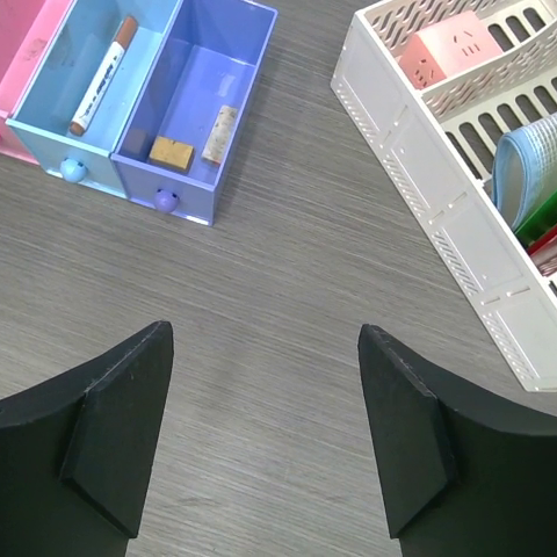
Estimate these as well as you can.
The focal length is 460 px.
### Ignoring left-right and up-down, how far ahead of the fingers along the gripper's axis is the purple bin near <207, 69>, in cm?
33.3 cm in the pointing direction.

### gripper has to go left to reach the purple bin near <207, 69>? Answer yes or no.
yes

